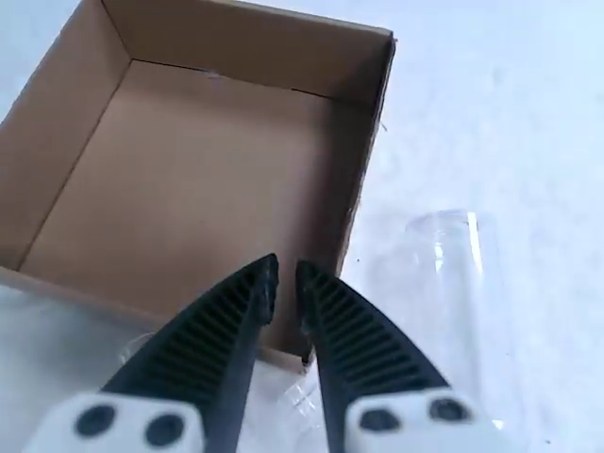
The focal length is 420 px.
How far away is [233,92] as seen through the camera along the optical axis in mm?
270

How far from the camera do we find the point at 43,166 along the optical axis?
0.227 m

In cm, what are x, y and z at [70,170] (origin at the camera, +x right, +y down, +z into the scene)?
(-13.9, -3.3, 24.7)

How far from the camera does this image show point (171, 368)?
0.091 m

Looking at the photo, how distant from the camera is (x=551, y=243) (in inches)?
8.82

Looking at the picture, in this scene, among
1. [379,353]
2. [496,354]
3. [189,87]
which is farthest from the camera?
[189,87]

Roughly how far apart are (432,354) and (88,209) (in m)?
0.198

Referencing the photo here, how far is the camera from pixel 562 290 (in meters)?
0.215

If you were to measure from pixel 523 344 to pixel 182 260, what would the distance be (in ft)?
0.574

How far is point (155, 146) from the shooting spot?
25.4cm

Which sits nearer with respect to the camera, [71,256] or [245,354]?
[245,354]

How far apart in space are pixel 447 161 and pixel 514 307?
0.288ft

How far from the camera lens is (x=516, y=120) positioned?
255mm

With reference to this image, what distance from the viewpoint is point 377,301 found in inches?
8.42

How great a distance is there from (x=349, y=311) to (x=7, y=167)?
18.9 cm

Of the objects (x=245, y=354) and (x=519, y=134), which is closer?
(x=245, y=354)

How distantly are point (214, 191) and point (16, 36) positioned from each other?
7.88 inches

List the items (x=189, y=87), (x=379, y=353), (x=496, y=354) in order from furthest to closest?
(x=189, y=87) → (x=496, y=354) → (x=379, y=353)

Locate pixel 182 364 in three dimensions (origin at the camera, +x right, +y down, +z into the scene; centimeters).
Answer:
(-2.8, 3.0, 9.2)

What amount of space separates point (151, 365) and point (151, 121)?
0.206m

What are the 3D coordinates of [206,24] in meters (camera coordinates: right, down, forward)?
(-0.059, -0.113, 0.239)

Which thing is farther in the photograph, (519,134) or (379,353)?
(519,134)

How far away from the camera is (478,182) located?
0.240 meters
